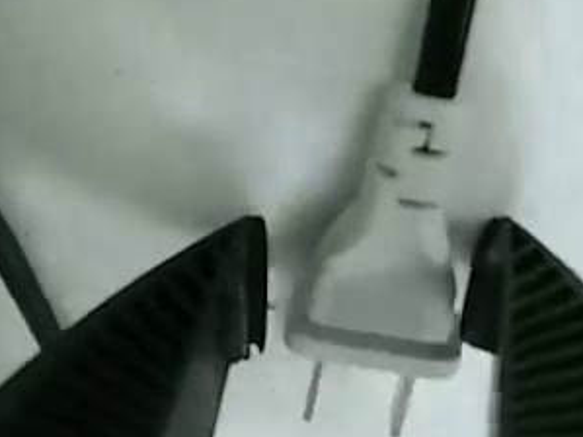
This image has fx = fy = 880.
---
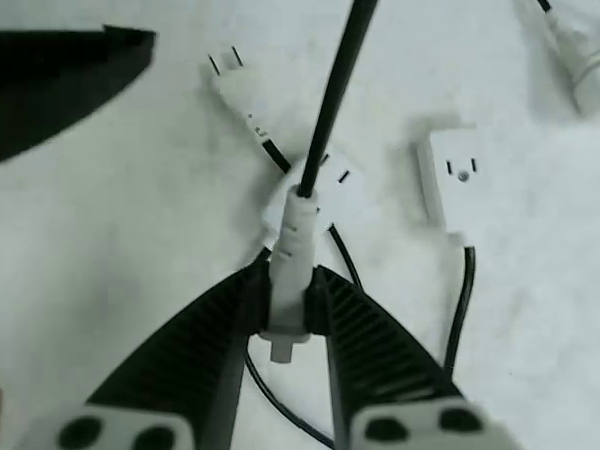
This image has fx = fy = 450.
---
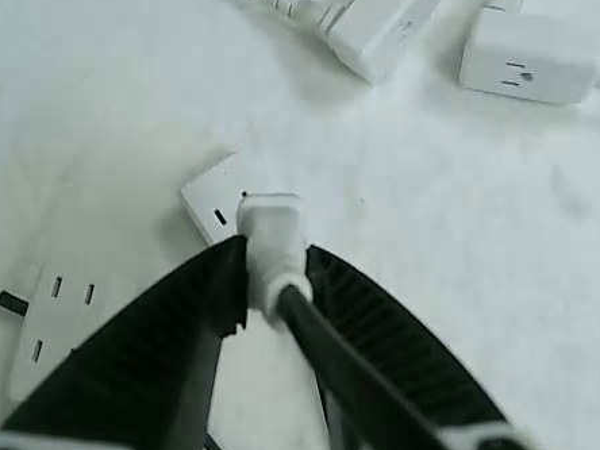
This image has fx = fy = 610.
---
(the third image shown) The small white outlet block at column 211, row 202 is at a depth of 8.8 inches.
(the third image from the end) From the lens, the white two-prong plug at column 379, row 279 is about 4.5 inches away.
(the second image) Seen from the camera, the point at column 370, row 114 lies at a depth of 9.4 inches.
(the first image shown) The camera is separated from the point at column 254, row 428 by 5.8 inches.
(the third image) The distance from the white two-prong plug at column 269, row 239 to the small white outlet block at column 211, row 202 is 3.9 inches.
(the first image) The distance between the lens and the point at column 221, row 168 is 4.4 inches.
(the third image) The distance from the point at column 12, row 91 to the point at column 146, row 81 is 2.4 inches.
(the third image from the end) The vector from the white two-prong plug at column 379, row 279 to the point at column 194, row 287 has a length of 0.9 inches.
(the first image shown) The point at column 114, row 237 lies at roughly 4.7 inches from the camera.
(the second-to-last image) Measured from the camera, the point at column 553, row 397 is 8.8 inches away.
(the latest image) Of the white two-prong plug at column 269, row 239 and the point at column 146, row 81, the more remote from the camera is the point at column 146, row 81.
